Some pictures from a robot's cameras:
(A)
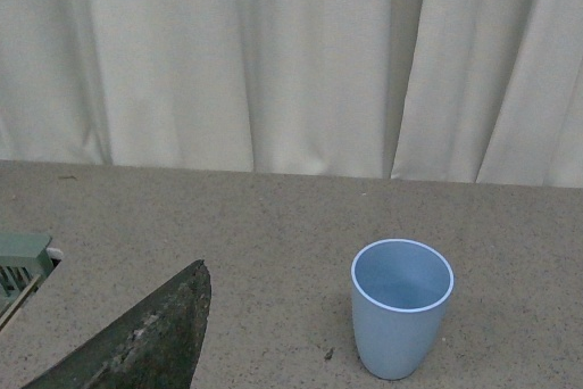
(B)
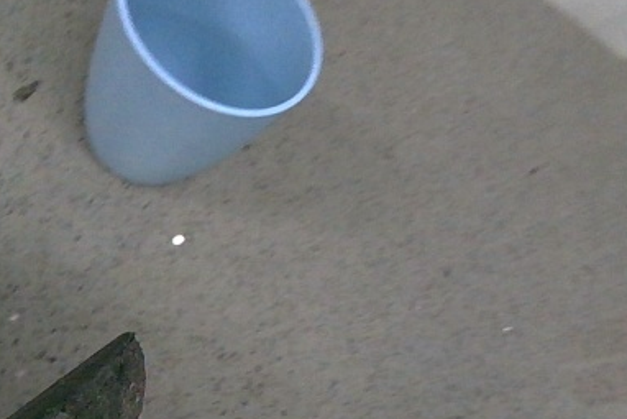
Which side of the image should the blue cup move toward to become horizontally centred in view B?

right

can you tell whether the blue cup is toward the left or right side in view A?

right

